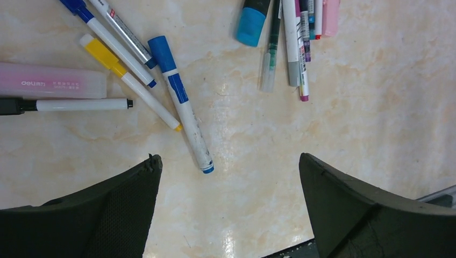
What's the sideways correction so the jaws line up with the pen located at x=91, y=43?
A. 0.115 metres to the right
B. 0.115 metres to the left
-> B. 0.115 metres to the left
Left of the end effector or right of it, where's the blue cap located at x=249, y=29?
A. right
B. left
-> A. right
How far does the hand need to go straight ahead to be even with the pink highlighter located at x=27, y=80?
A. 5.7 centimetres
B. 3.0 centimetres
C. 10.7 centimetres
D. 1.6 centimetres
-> A. 5.7 centimetres
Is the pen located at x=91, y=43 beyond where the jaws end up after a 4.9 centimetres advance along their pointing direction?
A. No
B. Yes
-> B. Yes
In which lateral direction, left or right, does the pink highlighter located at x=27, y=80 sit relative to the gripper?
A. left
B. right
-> A. left
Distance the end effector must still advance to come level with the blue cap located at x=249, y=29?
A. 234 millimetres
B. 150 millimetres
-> B. 150 millimetres
